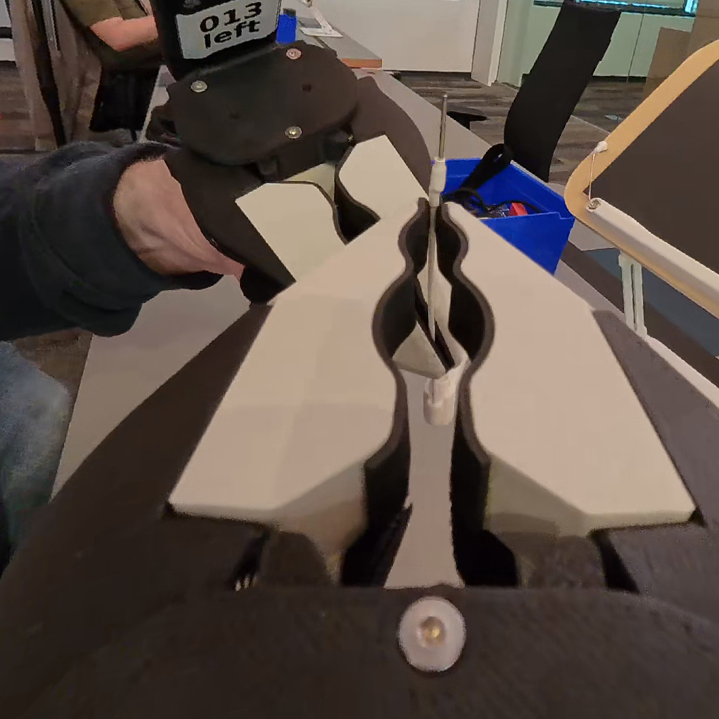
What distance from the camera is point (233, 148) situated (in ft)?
0.636

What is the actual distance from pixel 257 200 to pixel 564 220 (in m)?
0.526

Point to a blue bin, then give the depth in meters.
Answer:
(525, 228), 0.610 meters

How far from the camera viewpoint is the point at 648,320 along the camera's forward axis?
0.613 m

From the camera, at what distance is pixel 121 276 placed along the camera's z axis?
0.322 m

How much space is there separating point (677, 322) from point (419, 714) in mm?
683

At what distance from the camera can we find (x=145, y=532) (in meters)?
0.070

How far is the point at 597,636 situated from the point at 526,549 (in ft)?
0.072

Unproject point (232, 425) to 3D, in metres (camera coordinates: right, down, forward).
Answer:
(-0.016, 0.008, 0.079)

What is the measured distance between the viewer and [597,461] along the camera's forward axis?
0.070m

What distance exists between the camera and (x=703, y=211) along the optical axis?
0.376 meters

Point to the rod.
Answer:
[432, 278]

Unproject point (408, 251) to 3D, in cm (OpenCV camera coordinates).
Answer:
(1.1, -2.4, 11.4)

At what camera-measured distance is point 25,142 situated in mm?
3077

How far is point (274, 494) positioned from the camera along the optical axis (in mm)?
71
